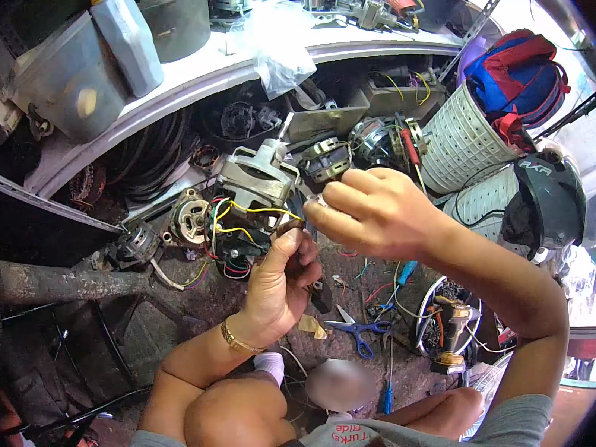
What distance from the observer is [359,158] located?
0.663 m

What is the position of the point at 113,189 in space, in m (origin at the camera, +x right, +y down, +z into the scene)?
(-0.458, -0.087, 0.433)

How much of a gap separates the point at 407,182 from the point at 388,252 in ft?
0.200

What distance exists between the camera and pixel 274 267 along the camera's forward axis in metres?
0.213

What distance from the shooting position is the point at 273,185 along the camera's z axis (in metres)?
0.226

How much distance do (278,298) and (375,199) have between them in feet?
0.421

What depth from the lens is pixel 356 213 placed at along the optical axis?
17.2 centimetres

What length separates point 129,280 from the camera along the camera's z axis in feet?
1.435

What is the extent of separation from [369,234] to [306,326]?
1.677 feet

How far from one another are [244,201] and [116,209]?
53.8 centimetres

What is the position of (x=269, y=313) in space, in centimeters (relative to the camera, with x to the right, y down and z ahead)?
(-2.7, 8.9, 21.4)

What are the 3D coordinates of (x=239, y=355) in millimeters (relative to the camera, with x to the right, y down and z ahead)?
(-69, 160, 240)

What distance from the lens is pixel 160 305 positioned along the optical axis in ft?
1.865

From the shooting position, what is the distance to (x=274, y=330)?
222 mm

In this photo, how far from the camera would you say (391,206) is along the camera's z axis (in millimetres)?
163

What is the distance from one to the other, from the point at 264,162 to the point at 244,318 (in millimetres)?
161

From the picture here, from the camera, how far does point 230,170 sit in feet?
0.731
